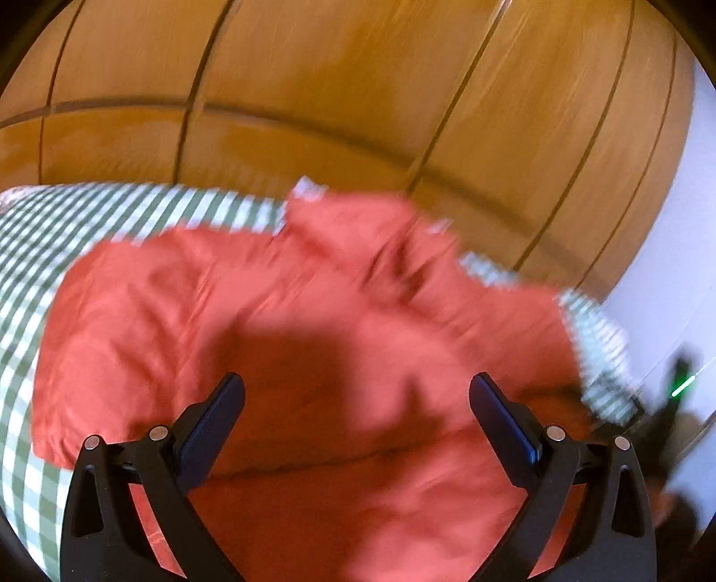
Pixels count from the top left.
(1) How far off is the spot at pixel x=196, y=284 from whoever took this picture? Reply in plain English.
Solution: From the viewpoint of this photo, the spot at pixel x=196, y=284 is 177 millimetres away.
(2) If I'm looking through this camera, how far away is the spot at pixel x=253, y=214? Reply in plain English.
Solution: The camera depth at the spot at pixel x=253, y=214 is 321 millimetres.
(3) how far away is the spot at pixel x=498, y=409 from the camera in this shot
Reply in plain English.
Solution: The spot at pixel x=498, y=409 lies at roughly 81 millimetres from the camera.
(4) what depth is the spot at pixel x=547, y=201 at
Reply in plain English.
Solution: The depth of the spot at pixel x=547, y=201 is 491 millimetres.
(5) Are the camera and the spot at pixel x=259, y=212 separated by more than 500 millimetres?
Solution: no
